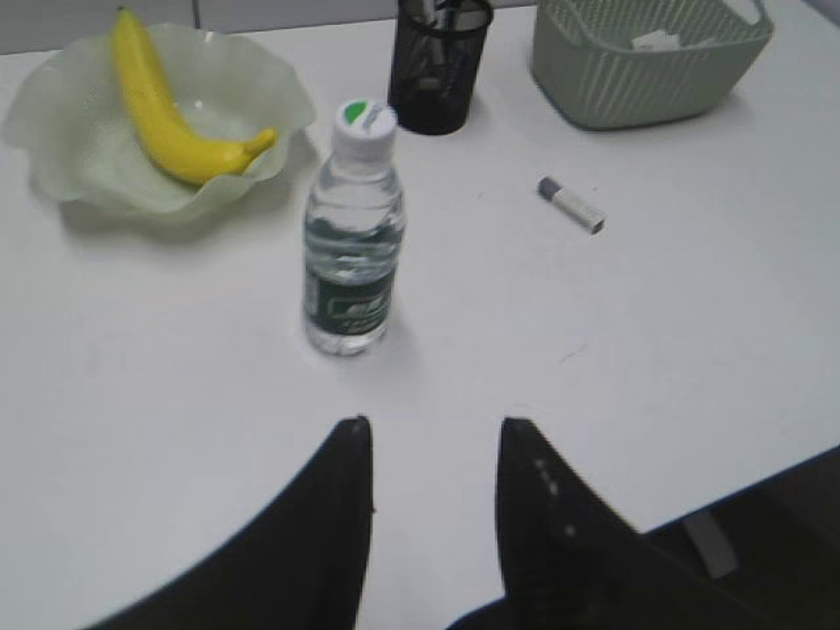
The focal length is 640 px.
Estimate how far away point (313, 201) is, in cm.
34.6
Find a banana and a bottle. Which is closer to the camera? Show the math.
Banana: at (193, 158), depth ≈ 48.1 cm
Bottle: at (355, 226), depth ≈ 34.1 cm
Comparison: 34.1 < 48.1
Answer: bottle
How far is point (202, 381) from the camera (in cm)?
40.4
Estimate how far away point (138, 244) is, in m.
0.464
